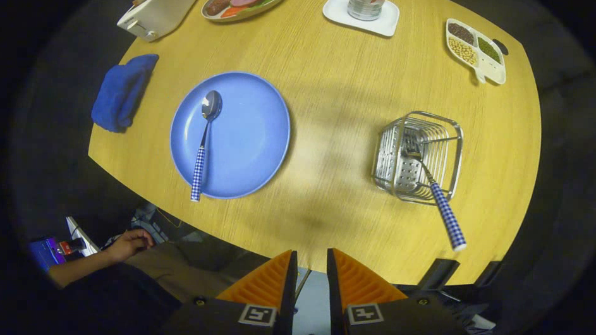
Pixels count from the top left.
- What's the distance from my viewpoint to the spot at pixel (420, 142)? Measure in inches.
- 10.5 inches from the camera.
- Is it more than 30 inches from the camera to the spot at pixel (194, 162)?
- No.
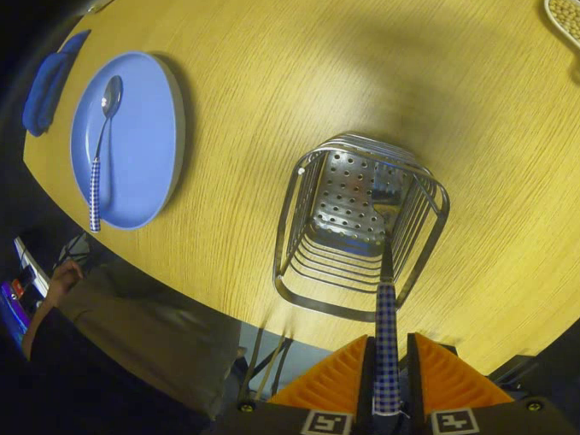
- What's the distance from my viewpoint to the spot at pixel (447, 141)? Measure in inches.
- 7.4 inches from the camera.
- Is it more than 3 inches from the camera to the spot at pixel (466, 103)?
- Yes.
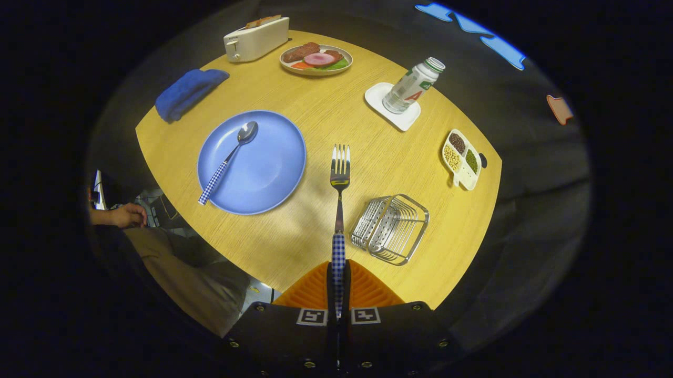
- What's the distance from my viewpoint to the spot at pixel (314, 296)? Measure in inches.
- 3.4 inches from the camera.
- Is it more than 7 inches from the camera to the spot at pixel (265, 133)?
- Yes.
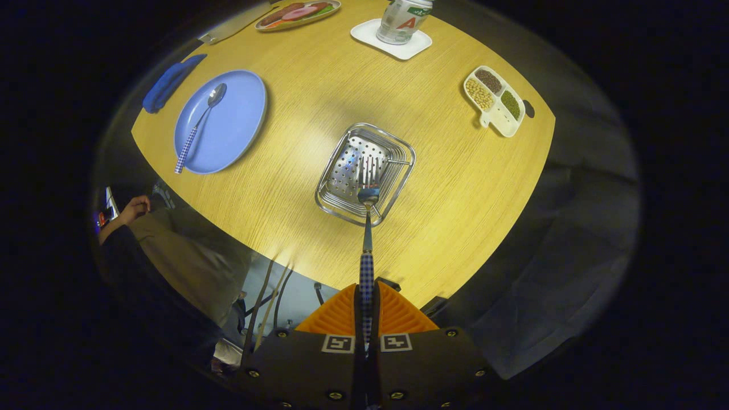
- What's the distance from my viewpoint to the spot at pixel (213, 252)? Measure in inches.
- 11.6 inches from the camera.
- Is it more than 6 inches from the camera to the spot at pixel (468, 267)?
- Yes.
